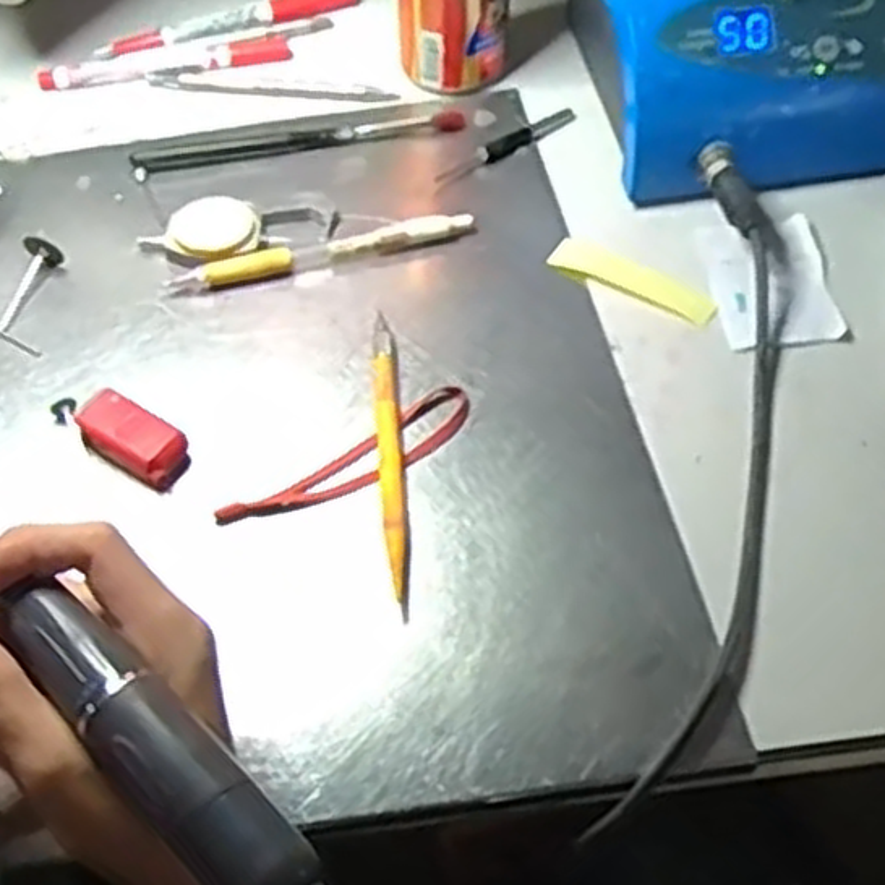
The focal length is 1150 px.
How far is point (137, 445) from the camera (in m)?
0.450
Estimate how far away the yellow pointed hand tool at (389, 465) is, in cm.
45.1
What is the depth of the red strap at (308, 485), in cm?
45.2
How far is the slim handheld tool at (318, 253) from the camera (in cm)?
52.1
